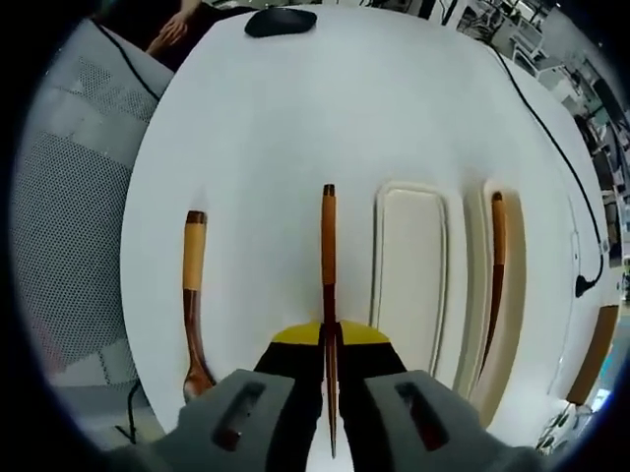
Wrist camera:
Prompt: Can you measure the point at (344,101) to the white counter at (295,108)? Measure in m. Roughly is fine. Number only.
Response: 0.04

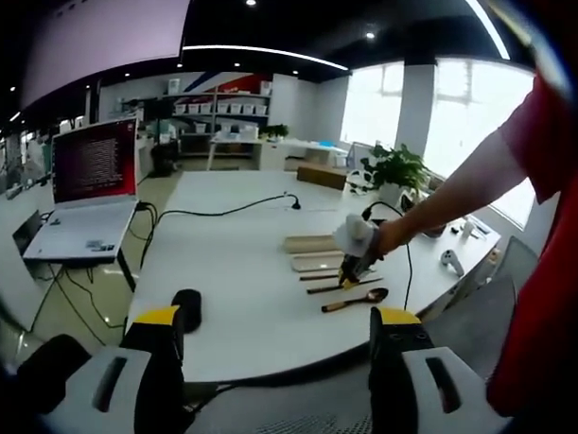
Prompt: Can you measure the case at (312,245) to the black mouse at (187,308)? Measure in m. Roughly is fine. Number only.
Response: 0.39

